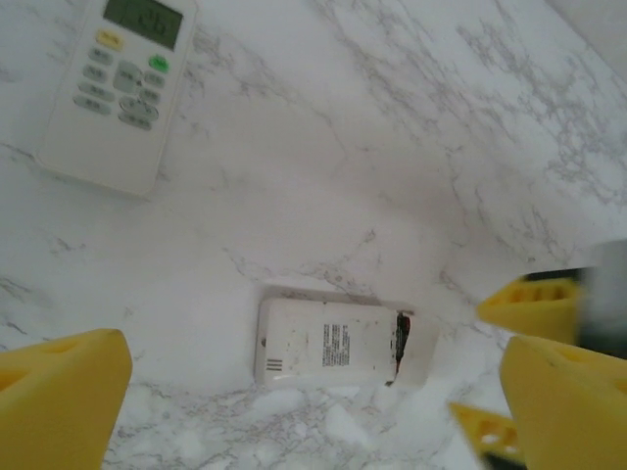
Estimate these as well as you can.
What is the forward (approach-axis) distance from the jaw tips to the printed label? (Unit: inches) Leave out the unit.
4.2

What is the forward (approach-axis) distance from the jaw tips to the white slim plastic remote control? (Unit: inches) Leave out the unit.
5.5

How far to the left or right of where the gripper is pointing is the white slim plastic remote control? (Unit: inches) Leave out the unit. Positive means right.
-4.2

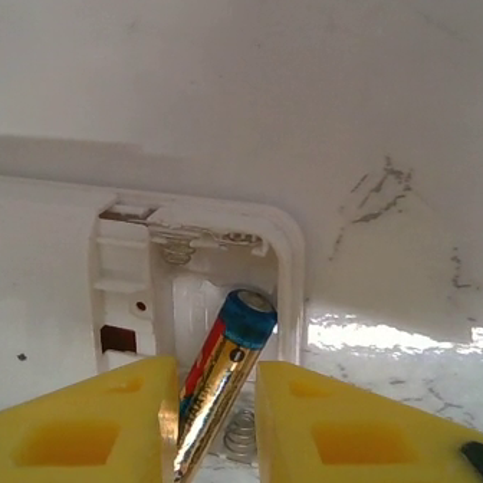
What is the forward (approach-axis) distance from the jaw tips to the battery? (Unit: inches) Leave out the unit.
0.6

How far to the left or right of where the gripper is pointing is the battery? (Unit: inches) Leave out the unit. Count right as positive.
0.2

